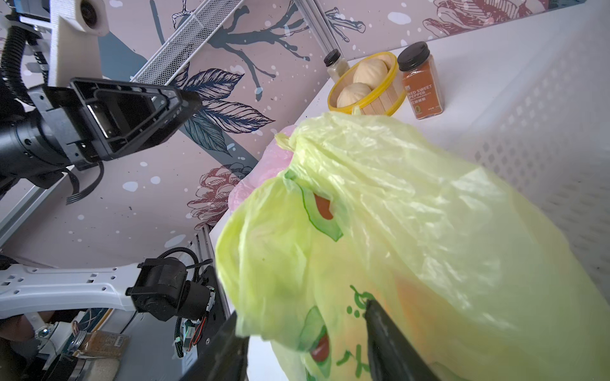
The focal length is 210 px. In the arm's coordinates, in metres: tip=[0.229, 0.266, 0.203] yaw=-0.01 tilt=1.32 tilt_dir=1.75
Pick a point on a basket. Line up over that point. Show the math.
Basket: pixel (382, 102)
Going straight down, the gripper lands at: (422, 372)
Error right in the image: about 0.073 m (as if seen from straight overhead; perspective puts the point's pixel left of the landing spot)
Error up in the image: about 0.380 m
Image right, in the arm's axes = (cos(yaw), sin(yaw)) = (cos(-0.01), sin(-0.01)) = (1.000, -0.010)
Image up, in the arm's axes = (-sin(yaw), cos(yaw)) = (0.010, 1.000)
Move = error right * image right + error up * image up = 0.073 * (1.000, -0.010) + 0.380 * (0.010, 1.000) = (0.077, 0.379) m
Goal = tip + move = (0.229, 0.266) + (0.077, 0.379) = (0.306, 0.645) m
Distance to move = sqrt(0.077^2 + 0.379^2) = 0.387 m
Lined up before the move (within 0.02 m)? 0.387 >= 0.02, so no
